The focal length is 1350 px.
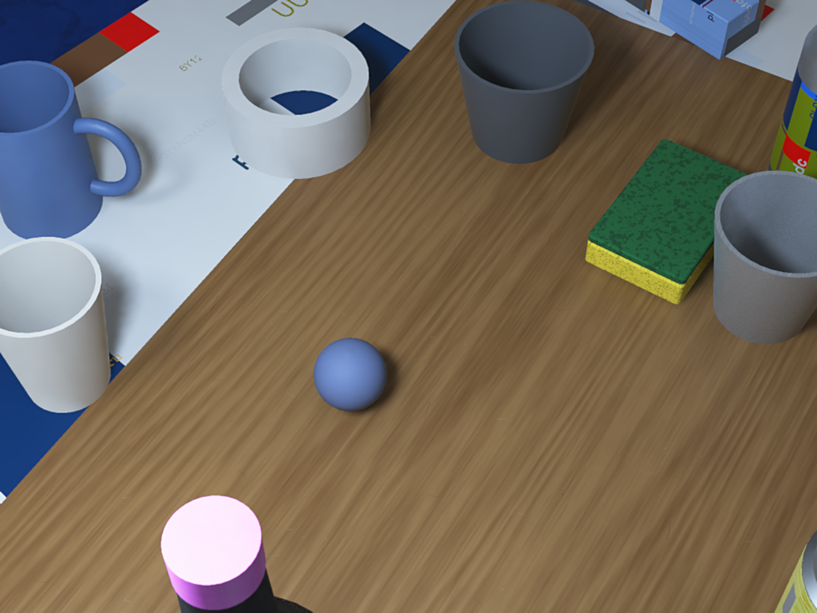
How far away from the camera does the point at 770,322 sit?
2.632ft

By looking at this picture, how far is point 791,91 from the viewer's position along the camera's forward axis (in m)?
0.84

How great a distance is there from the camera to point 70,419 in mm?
795

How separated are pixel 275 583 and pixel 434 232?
0.27m

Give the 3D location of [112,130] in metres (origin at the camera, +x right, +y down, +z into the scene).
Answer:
(-0.183, -0.108, 0.831)

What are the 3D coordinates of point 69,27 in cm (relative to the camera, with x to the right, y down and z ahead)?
(-57.8, -47.6, 230.2)

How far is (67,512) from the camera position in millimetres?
756

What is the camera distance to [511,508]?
2.481 feet

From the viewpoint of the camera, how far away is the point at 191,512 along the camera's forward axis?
414 mm

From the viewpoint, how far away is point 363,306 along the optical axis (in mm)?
846

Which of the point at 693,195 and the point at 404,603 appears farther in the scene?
the point at 693,195

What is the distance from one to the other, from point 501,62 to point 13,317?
373mm

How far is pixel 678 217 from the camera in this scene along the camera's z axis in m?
0.85

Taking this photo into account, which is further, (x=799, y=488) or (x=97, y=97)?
(x=97, y=97)

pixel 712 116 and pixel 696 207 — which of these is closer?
pixel 696 207

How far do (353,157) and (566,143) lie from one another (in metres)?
0.15

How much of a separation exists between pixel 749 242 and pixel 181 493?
0.38m
